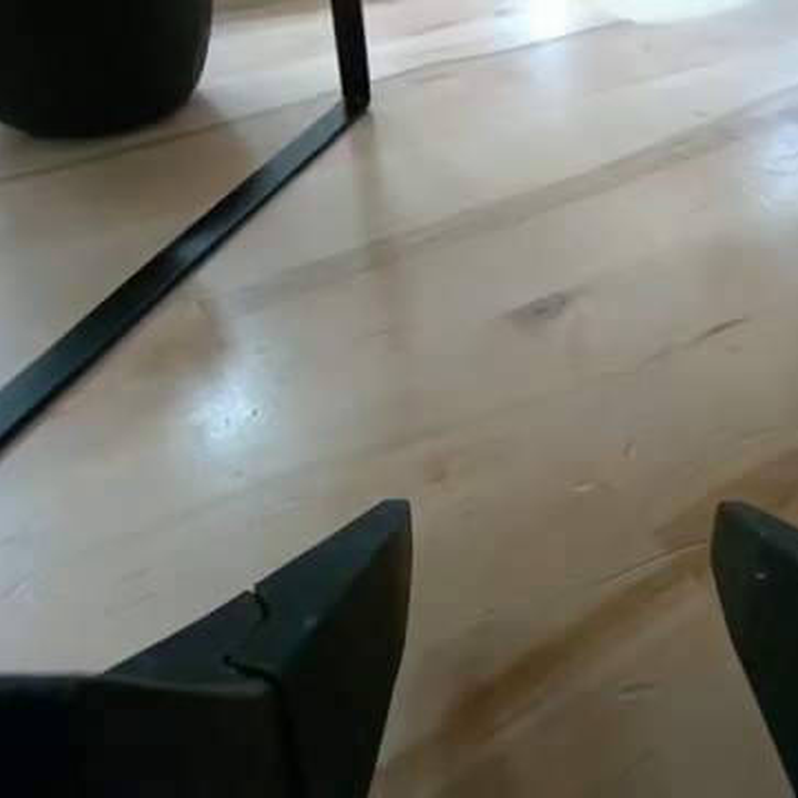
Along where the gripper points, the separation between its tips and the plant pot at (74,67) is 13.7 cm.
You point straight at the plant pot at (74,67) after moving 13.8 cm left and 7.8 cm up.
